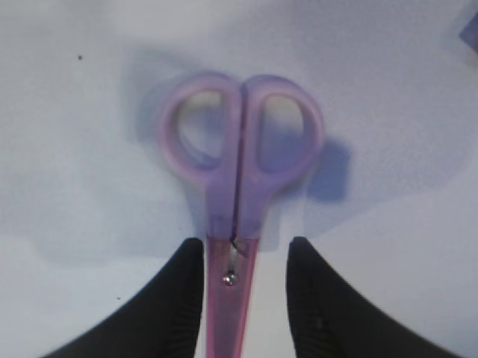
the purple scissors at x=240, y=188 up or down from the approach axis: up
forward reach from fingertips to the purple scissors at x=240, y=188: 1.2 centimeters
